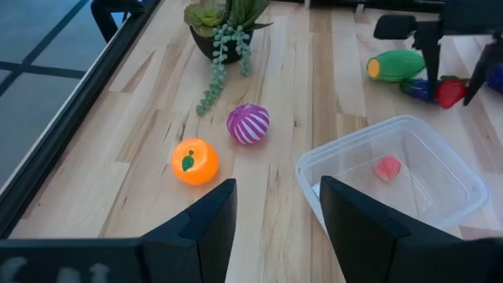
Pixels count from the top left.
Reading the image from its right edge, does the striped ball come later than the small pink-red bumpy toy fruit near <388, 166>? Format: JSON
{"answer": "yes"}
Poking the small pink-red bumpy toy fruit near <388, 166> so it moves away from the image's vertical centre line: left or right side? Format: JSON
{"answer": "left"}
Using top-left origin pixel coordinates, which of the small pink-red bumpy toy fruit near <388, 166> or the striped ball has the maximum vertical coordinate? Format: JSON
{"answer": "the small pink-red bumpy toy fruit"}
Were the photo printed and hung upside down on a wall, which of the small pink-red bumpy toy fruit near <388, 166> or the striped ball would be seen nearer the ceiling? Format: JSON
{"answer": "the small pink-red bumpy toy fruit"}
